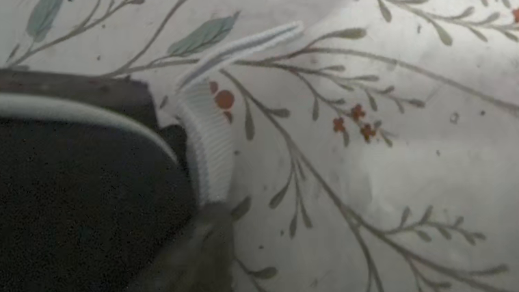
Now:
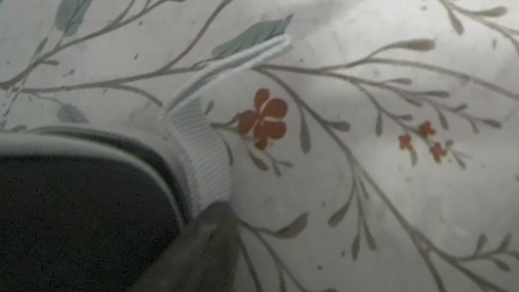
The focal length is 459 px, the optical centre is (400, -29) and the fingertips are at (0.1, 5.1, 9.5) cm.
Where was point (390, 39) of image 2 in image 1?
[326, 29]
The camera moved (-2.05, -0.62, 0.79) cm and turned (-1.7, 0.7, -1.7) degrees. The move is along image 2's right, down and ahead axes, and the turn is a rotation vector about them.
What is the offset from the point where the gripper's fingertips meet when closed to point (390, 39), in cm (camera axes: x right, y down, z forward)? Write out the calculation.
In image 1: (326, 29)
Lens distortion: small
With the camera's turn undone = (326, 29) rotated by (1.7, -0.7, 1.7) degrees = (319, 13)
Shift in x = 319 - 390 = -71 px
Pixels from centre = 319 - 400 = -81 px
Depth = (focal length · move right - pixels from centre · move ahead) / shift = (459 · (-2.05) - (-81) · 0.79) / (-71) = (-940.95 - (-63.99)) / (-71) = -876.96 / (-71) = 12.4 cm
Right of the camera = (x - centre x) · depth / focal length = (390 - 400) · 12.4 / 459 = -0.3 cm
Down from the camera = (y - centre y) · depth / focal length = (39 - (-29)) · 12.4 / 459 = 1.8 cm
Offset = (right, down, depth) - fingertips = (-0.3, 1.8, 12.4) - (0.1, 5.1, 9.5) = (-0.4, -3.3, 2.9) cm
Would the fingertips close on that exact spot? no
